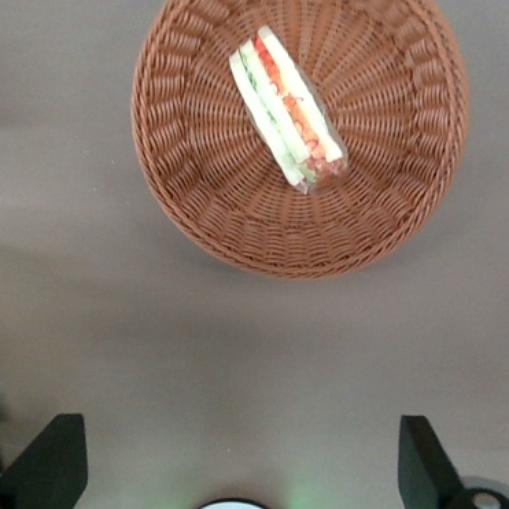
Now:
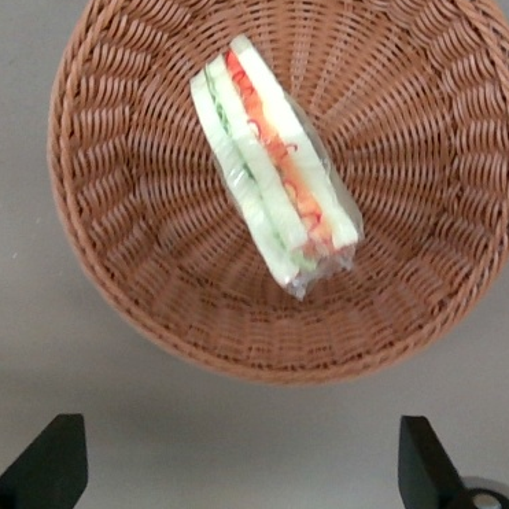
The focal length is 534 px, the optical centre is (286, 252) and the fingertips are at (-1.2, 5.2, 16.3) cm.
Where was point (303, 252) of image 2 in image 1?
[307, 164]
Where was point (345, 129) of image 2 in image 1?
[336, 93]
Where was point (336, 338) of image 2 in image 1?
[330, 246]
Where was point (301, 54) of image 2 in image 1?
[305, 39]
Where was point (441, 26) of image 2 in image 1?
[401, 20]
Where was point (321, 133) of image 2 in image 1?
[320, 95]
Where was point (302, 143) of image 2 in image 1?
[306, 96]
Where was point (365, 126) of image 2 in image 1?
[351, 90]
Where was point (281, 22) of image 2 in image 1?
[292, 17]
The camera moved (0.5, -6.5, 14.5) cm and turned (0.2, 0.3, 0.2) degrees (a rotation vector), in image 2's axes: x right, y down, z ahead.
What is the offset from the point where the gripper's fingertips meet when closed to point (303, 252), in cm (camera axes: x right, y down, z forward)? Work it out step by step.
Match in image 1: (307, 164)
Lens distortion: small
With the camera's turn undone = (307, 164) rotated by (-0.2, -0.3, -0.2) degrees = (304, 166)
Disparity in y = 166 - 252 = -86 px
Pixels from centre = 166 - 252 = -86 px
Depth = (focal length * move down - pixels from centre * move ahead) / disparity = (534 * (-6.5) - (-86) * 14.5) / (-86) = (-3471 - (-1247)) / (-86) = -2224 / (-86) = 25.9 cm
Right of the camera = (x - centre x) * depth / focal length = (303 - 286) * 25.9 / 534 = 0.8 cm
Down from the camera = (y - centre y) * depth / focal length = (252 - 252) * 25.9 / 534 = 0.0 cm
Offset = (right, down, depth) - fingertips = (0.8, 0.0, 25.9) - (-1.2, 5.2, 16.3) = (2.0, -5.2, 9.6) cm
Between the fingers? no
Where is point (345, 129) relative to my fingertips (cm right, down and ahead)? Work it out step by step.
Match in image 1: (336, 93)
Lens distortion: small
With the camera's turn undone = (336, 93) rotated by (-0.2, -0.3, -0.2) degrees = (333, 95)
Disparity in y = 95 - 129 = -34 px
Pixels from centre = 95 - 252 = -157 px
Depth = (focal length * move down - pixels from centre * move ahead) / disparity = (534 * (-6.5) - (-157) * 14.5) / (-34) = (-3471 - (-2276.5)) / (-34) = -1194.5 / (-34) = 35.1 cm
Right of the camera = (x - centre x) * depth / focal length = (345 - 286) * 35.1 / 534 = 3.9 cm
Down from the camera = (y - centre y) * depth / focal length = (129 - 252) * 35.1 / 534 = -8.1 cm
Offset = (right, down, depth) - fingertips = (3.9, -8.1, 35.1) - (-1.2, 5.2, 16.3) = (5.1, -13.3, 18.8) cm
Between the fingers? no
